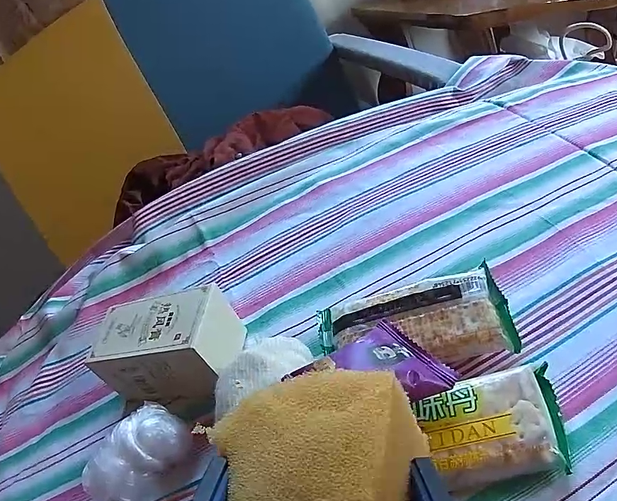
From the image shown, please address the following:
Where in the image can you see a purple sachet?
(394, 359)

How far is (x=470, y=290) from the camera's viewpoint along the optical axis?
0.225m

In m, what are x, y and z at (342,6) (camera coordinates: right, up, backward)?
(0.090, 0.720, -1.119)

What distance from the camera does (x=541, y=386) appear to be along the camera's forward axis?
177 millimetres

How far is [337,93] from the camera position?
918 mm

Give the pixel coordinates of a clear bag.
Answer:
[139, 465]

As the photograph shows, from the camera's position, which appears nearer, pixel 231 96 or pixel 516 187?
pixel 516 187

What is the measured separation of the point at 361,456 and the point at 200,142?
0.883 metres

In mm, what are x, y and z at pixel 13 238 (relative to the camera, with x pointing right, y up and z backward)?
(-684, 68, -854)

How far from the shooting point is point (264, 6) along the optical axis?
0.822 m

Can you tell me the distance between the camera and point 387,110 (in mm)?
487

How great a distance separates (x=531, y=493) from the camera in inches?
6.00

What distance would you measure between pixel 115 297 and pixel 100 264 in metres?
0.051

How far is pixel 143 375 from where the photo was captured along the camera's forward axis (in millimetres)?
264

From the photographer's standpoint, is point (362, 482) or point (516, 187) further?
point (516, 187)

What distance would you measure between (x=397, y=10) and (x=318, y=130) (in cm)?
61.6

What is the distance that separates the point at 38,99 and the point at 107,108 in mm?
169

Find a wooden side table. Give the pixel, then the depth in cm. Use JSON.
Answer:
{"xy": [486, 5], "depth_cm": 73.7}

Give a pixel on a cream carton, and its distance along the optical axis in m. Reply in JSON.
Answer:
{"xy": [167, 345], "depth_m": 0.245}

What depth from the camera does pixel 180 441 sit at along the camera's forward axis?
0.224 meters

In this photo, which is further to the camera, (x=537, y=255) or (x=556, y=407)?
(x=537, y=255)
